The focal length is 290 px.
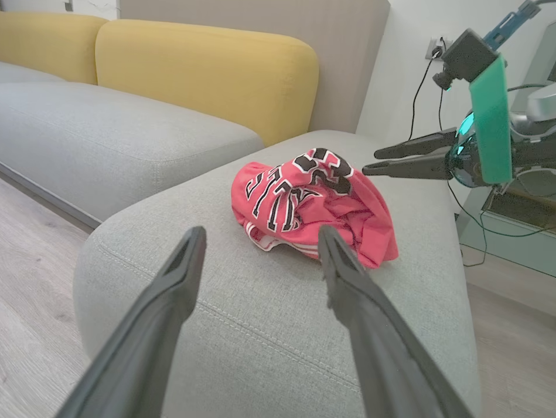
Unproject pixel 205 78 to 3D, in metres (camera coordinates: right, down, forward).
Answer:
(-0.305, -0.550, 1.173)

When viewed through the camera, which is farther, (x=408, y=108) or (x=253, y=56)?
(x=408, y=108)

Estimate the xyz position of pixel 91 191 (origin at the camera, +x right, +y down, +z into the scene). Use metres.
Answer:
(-0.525, -0.050, 0.778)

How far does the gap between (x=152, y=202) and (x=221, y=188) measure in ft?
0.410

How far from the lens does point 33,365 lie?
0.539 m

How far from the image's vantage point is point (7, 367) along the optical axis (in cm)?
52.6

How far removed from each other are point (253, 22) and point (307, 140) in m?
0.739

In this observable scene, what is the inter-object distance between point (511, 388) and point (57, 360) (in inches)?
40.10

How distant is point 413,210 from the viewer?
591 mm

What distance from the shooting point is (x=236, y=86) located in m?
1.121

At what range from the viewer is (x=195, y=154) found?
77.0cm

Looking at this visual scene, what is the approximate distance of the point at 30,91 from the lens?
102.0 cm

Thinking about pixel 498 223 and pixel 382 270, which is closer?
pixel 382 270

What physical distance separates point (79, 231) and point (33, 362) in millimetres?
466

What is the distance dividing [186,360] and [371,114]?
1.395 meters

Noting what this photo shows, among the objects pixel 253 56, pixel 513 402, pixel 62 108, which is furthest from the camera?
pixel 253 56

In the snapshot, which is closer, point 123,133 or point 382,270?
point 382,270

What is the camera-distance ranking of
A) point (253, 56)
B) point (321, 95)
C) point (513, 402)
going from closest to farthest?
point (513, 402) → point (253, 56) → point (321, 95)

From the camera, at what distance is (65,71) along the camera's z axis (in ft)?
5.039

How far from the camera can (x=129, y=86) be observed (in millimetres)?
1397

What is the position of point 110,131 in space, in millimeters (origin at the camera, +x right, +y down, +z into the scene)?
(-473, -220, 779)

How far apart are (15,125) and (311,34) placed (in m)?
1.172

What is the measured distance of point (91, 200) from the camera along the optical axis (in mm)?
789
